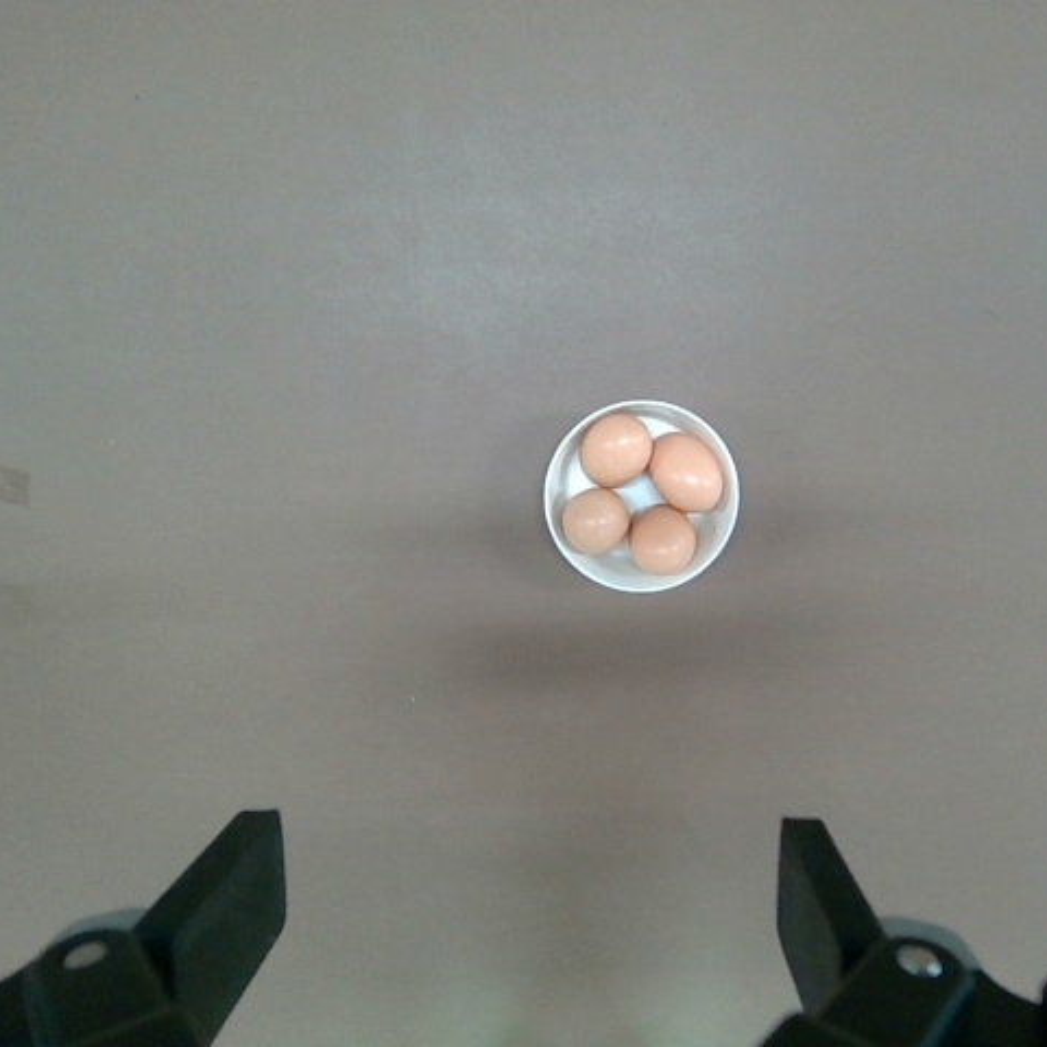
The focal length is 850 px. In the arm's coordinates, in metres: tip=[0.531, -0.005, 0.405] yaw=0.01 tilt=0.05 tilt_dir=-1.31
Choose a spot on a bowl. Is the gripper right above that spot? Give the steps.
Bowl: pixel (557, 526)
Going straight down, the gripper lands at: (563, 526)
Offset right in the image ≈ -0.003 m
Offset up in the image ≈ -0.001 m
Image right, in the arm's axes = (cos(yaw), sin(yaw)) = (cos(0.01), sin(0.01)) = (1.000, 0.010)
Image up, in the arm's axes = (-sin(yaw), cos(yaw)) = (-0.010, 1.000)
Move = offset right × image right + offset up × image up = -0.003 × (1.000, 0.010) + (-0.001) × (-0.010, 1.000) = (-0.003, -0.001) m
New position = tip + move = (0.531, -0.005) + (-0.003, -0.001) = (0.528, -0.006) m
Distance to move = √((-0.003)² + (-0.001)²) = 0.003 m
Lined up (within 0.02 m)? 0.003 < 0.02, so yes
